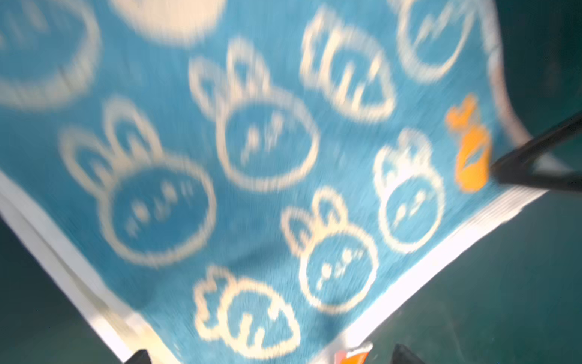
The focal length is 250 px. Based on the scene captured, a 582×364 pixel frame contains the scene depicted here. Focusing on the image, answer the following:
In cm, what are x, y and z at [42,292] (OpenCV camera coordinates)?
(-11.1, 4.6, 10.1)

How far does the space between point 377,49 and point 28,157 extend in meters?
0.17

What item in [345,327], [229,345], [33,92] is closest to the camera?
[33,92]

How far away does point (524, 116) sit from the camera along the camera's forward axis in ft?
0.63

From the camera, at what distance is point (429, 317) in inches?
7.22

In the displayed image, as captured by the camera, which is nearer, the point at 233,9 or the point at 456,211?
the point at 233,9

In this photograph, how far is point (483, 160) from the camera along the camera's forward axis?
0.18m

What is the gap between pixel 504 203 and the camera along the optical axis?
0.19m

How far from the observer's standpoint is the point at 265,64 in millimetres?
120

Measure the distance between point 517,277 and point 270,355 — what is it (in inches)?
8.14

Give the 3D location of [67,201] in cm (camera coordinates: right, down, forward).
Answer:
(-9.6, 0.8, 10.0)

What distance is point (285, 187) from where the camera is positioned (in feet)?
0.43

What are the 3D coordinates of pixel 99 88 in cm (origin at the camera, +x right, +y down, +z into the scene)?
(-8.0, -3.6, 10.0)

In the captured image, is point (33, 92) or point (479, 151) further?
point (479, 151)

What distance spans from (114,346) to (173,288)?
3.8cm

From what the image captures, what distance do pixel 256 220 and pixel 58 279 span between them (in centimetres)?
9.3

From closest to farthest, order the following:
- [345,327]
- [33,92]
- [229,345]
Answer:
1. [33,92]
2. [229,345]
3. [345,327]

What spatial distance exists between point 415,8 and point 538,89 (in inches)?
4.80

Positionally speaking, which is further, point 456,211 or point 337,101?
point 456,211

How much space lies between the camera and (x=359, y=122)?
14.0 centimetres

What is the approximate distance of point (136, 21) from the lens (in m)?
0.10

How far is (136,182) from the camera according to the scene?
10.8cm

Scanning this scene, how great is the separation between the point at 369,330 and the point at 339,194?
9.1 cm
